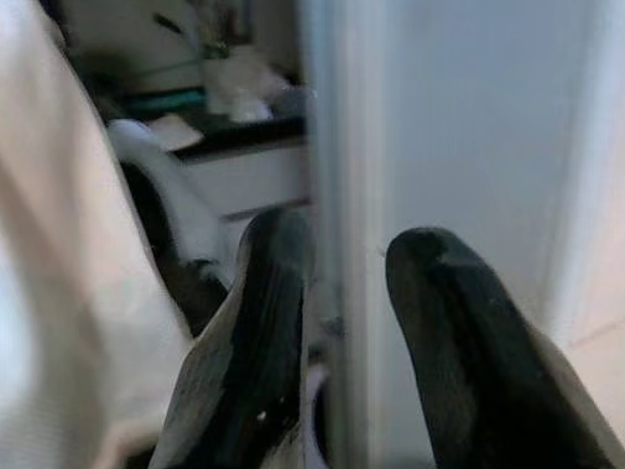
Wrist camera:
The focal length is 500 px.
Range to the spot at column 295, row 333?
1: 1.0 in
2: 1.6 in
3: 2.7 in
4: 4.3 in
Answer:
3: 2.7 in
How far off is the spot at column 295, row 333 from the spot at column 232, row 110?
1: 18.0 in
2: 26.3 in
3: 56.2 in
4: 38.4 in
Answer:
4: 38.4 in
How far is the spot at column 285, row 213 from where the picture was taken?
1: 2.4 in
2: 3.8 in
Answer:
2: 3.8 in
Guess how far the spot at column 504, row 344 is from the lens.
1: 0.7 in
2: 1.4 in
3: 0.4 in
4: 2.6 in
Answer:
4: 2.6 in
